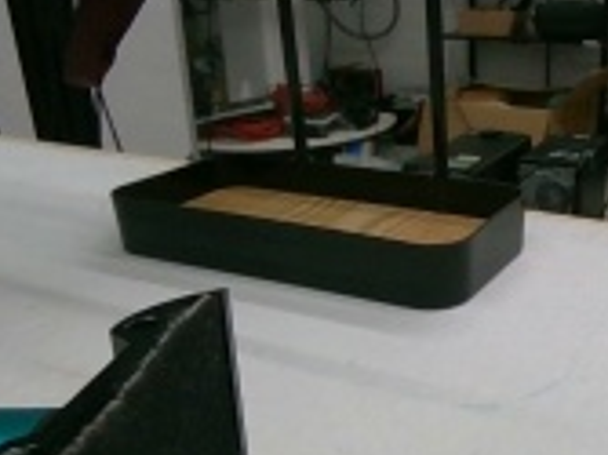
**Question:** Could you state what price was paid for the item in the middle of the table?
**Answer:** The photo cannot tell that.

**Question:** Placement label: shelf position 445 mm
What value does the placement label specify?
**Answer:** 445 mm

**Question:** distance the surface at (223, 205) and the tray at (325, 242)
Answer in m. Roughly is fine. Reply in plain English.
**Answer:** roughly 0.12 m

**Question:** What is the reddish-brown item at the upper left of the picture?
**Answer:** Unclear; a dark reddish-brown, elongated shape.

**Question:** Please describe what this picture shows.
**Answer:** A black, rounded rectangular tray with a wooden base rests on a white table in a cluttered workshop, with part of a dark gripper visible in the foreground.

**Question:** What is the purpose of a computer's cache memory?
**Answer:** Cache memory stores frequently used data so that the processor can access it quickly.

